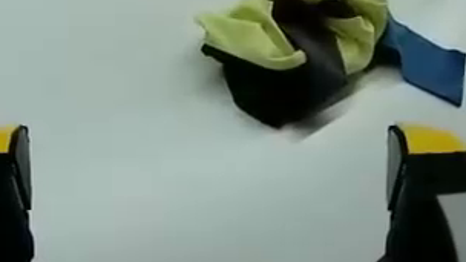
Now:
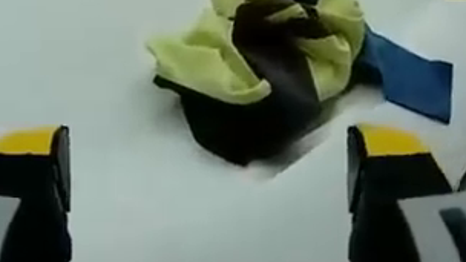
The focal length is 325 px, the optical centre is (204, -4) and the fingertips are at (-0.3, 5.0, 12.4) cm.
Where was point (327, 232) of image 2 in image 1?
[353, 190]
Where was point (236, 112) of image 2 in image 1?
[275, 77]
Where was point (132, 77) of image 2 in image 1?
[178, 50]
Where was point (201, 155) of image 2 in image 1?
[241, 118]
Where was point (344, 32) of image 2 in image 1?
[369, 15]
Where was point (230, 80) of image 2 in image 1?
[270, 49]
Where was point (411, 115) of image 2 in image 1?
[427, 97]
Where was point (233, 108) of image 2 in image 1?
[272, 73]
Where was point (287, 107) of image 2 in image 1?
[318, 76]
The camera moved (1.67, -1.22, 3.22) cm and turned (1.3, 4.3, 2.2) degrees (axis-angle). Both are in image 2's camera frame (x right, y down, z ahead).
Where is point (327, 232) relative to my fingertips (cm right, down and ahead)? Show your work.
Match in image 1: (353, 190)
Lens distortion: too large to triangulate
Depth by eye ≈ 15.9 cm
Right of the camera ≈ 8.0 cm
Down from the camera ≈ 15.4 cm
From the fingertips = (right, down, depth) − fingertips = (8.0, 15.4, 15.9) − (-0.3, 5.0, 12.4) = (8.3, 10.4, 3.5) cm
Is that point where the fingertips would close? no
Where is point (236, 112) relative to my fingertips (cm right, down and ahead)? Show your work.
Match in image 1: (275, 77)
Lens distortion: small
Without the rotation = (275, 77) rotated by (-1.3, -4.3, -2.2) degrees = (253, 81)
Parallax in y = 81 − 112 = -31 px
Pixels from centre = 81 − (-4) = 85 px
Depth = (focal length × move down − pixels from centre × move ahead) / parallax = (325 × (-1.22) − 85 × 3.22) / (-31) = (-396.5 − 273.7) / (-31) = -670.2 / (-31) = 21.6 cm
Right of the camera ≈ 2.3 cm
Down from the camera ≈ 8.1 cm
From the fingertips = (right, down, depth) − fingertips = (2.3, 8.1, 21.6) − (-0.3, 5.0, 12.4) = (2.6, 3.1, 9.2) cm
Is that point where the fingertips would close? no
